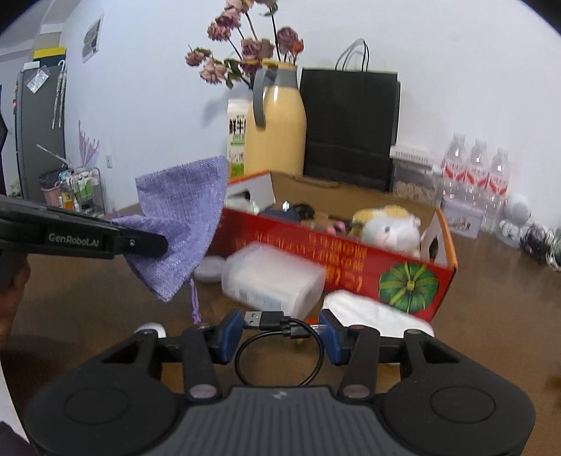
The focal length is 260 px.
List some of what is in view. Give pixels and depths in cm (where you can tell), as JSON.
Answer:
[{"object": "translucent plastic box", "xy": [274, 281], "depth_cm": 23.0}, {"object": "white fluffy cloth", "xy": [369, 309], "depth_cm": 23.3}, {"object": "coiled black USB cable", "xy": [277, 321]}, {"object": "plush cat", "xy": [389, 225], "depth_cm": 28.9}]

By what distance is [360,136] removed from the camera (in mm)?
542

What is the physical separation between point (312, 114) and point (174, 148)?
2.296 ft

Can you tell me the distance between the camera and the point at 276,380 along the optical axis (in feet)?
0.584

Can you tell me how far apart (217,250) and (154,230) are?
0.142m

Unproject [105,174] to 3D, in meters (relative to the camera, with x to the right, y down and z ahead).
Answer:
(-1.184, -0.529, 1.406)

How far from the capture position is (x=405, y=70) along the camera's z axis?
49.7cm

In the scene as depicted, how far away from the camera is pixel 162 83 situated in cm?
89.7

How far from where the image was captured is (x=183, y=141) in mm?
966

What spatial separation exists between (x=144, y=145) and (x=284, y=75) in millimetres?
953

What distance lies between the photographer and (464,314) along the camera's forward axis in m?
0.246

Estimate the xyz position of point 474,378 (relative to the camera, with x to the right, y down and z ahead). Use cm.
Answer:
(5.3, 3.4, 5.0)

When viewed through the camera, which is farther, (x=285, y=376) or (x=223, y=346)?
(x=285, y=376)

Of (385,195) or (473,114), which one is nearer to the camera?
(385,195)

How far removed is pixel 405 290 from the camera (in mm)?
227

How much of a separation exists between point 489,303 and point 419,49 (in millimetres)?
630

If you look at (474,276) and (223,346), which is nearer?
(223,346)

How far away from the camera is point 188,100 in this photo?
873 millimetres
